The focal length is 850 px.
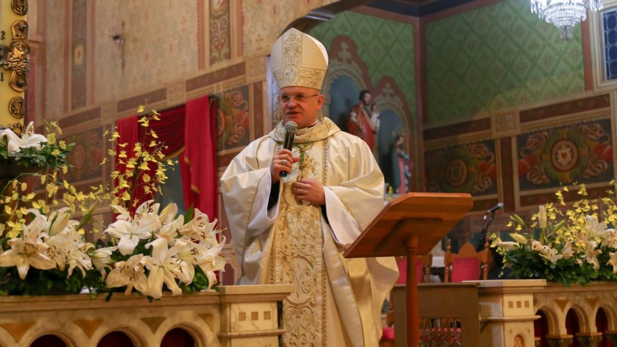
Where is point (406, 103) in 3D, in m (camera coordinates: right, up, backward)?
(1.46, 1.05, -12.63)

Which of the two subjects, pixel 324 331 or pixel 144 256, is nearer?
pixel 144 256

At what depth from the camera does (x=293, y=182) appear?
157 inches

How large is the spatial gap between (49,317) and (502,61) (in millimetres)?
9985

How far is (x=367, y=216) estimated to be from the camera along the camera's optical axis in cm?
396

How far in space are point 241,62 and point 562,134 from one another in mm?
4176

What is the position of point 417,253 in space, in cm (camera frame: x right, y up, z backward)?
(44, -32, -344)

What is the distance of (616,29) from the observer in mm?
10227

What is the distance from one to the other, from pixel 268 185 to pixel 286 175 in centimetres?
11

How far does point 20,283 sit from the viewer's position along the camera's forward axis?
2510 mm

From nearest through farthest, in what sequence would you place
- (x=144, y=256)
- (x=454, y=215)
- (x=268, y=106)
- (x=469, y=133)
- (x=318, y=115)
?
(x=144, y=256), (x=454, y=215), (x=318, y=115), (x=268, y=106), (x=469, y=133)

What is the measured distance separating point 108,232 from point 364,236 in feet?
3.22

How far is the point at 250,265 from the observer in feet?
12.9

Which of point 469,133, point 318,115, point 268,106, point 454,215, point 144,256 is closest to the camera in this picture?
point 144,256

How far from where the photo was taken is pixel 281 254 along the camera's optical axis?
156 inches

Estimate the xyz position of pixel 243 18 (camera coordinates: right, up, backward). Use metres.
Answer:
(-0.80, 1.90, -10.44)

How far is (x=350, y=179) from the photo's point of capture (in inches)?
161

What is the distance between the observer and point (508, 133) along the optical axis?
11.5 meters

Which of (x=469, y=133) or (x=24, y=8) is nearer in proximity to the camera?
(x=24, y=8)

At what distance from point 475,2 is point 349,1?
388 cm

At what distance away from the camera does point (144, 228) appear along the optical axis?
9.16 feet

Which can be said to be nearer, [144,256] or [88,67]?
[144,256]

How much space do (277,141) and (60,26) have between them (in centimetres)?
1051
